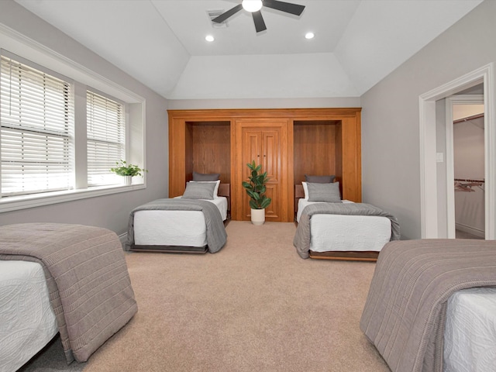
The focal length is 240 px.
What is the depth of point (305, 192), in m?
4.873
